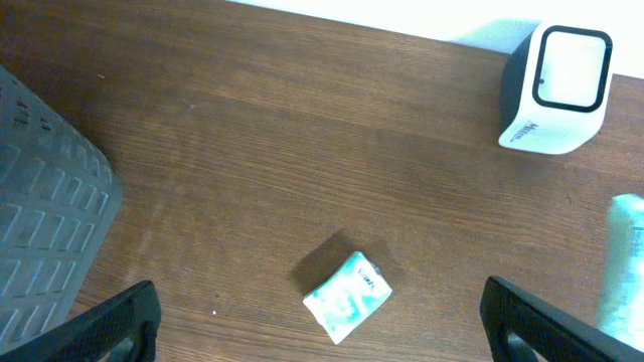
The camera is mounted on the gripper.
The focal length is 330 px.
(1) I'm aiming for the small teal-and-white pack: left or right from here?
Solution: right
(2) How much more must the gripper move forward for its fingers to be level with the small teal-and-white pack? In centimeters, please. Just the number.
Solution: 16.6
